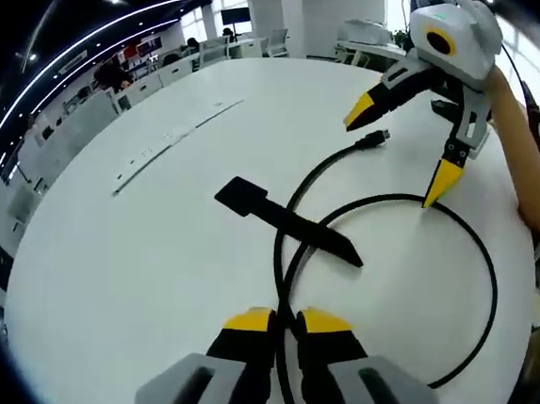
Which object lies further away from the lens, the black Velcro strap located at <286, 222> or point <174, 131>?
point <174, 131>
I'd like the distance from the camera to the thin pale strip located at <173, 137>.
11.9 inches
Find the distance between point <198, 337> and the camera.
4.4 inches
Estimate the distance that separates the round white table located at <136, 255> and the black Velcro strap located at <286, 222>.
6.1 inches
